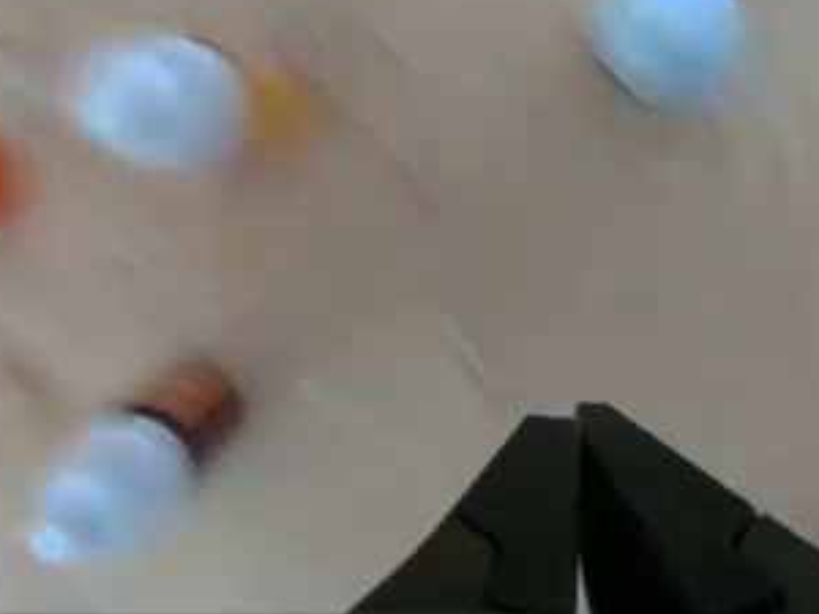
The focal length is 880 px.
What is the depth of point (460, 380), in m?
0.16
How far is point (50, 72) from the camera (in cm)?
15.5
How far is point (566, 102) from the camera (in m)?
0.15
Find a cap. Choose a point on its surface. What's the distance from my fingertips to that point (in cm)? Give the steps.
Where the fingertips would meet: at (576, 436), depth ~ 10.9 cm
Cap: at (159, 91), depth ~ 10.9 cm
Forward = object depth - fingertip depth = 10.9 - 10.9 = 0.0 cm
Right of the fingertips ~ -5.2 cm
Down from the fingertips ~ -4.3 cm
Total distance = sqrt(forward**2 + right**2 + down**2) = sqrt(0.0**2 + (-5.2)**2 + (-4.3)**2) = 6.7 cm
